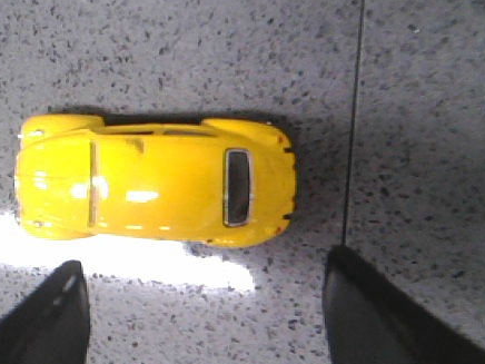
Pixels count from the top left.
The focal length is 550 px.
**Along the approach direction, how far must the gripper still advance to reach the yellow beetle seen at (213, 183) (cm)? Just the number.**
6.9

